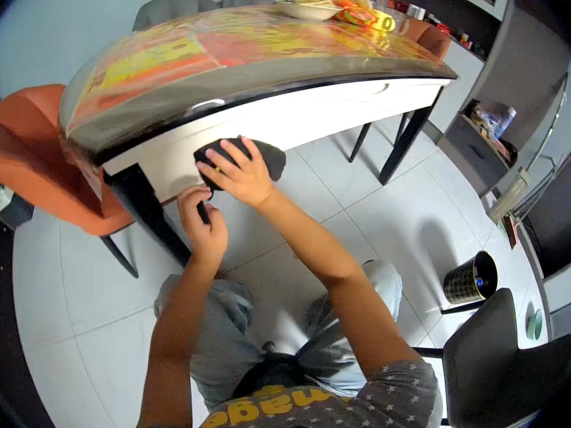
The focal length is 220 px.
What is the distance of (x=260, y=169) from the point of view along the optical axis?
0.357 m

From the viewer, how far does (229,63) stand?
256 mm

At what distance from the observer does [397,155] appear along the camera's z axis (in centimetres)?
98.7

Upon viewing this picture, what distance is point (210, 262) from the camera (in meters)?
0.320

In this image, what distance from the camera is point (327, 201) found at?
3.534 ft

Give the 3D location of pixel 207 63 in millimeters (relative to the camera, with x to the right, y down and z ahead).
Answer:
(-114, -223, 254)

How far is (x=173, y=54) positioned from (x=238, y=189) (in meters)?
0.289

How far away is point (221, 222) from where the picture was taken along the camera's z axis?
1.013ft

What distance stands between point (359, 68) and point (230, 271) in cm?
83.5

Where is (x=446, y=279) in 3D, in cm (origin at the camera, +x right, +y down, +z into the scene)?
(90.2, 37.0, 93.5)

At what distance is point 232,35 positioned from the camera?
0.338 m

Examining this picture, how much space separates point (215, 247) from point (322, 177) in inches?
37.13

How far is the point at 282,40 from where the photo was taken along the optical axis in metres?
0.336

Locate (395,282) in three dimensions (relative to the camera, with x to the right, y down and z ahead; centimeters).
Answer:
(25.6, 16.2, 44.6)

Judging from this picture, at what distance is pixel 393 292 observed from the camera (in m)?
0.438

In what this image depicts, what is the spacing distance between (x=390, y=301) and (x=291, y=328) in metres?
0.460

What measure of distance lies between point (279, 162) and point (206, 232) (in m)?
0.176
